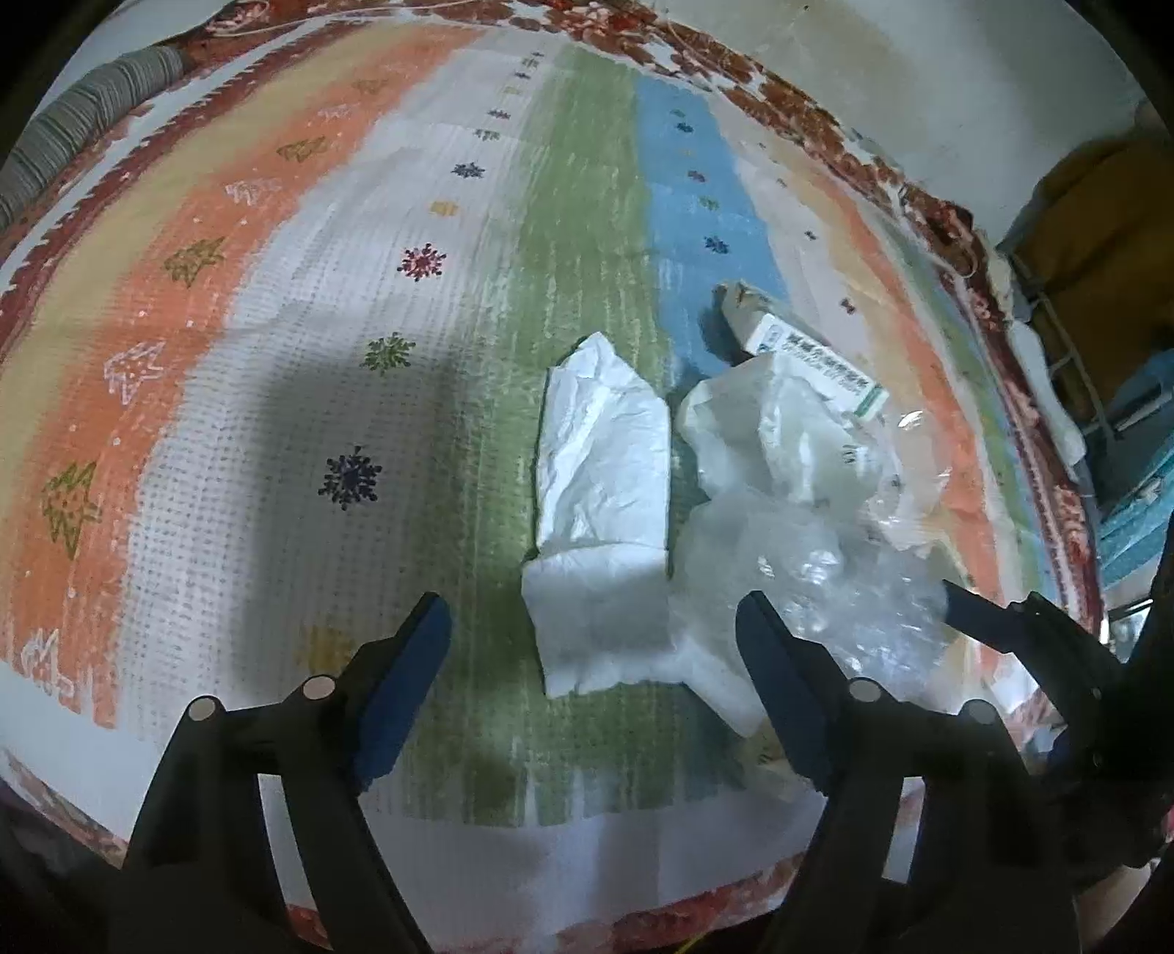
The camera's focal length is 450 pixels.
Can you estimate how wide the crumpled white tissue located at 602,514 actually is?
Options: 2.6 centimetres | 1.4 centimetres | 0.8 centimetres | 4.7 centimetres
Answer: 4.7 centimetres
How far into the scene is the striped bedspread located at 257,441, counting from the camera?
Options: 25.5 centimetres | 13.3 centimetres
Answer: 13.3 centimetres
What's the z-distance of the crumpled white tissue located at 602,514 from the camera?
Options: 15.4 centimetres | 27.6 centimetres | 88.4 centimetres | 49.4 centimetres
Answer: 15.4 centimetres
